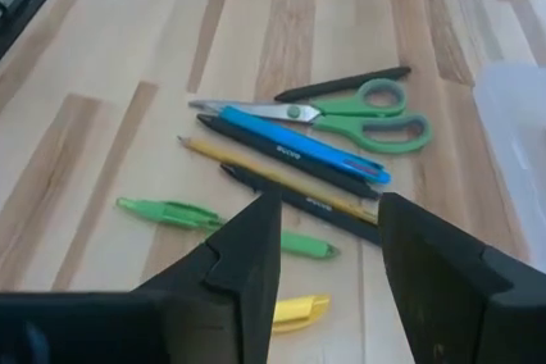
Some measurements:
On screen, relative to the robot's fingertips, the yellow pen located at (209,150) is higher.
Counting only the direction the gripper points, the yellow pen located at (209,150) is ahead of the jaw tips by 0.174m.
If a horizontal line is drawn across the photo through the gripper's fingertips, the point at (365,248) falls below it.
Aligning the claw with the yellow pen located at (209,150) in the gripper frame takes 0.068m left and 0.055m down.
